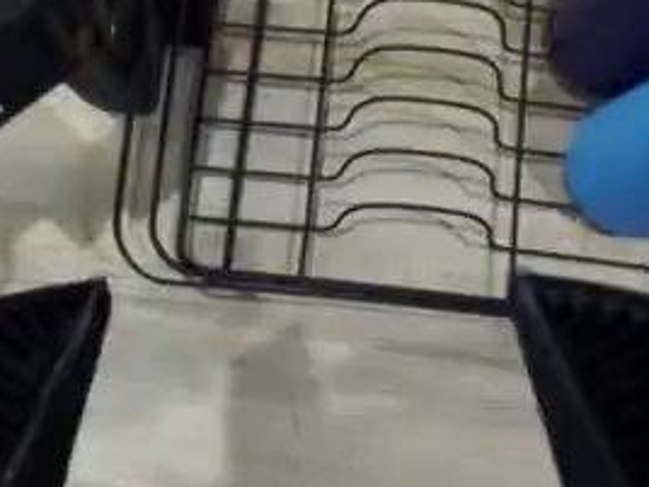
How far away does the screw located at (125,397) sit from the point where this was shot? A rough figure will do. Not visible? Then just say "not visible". not visible
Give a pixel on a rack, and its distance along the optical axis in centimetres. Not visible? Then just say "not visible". (483,59), 49 cm
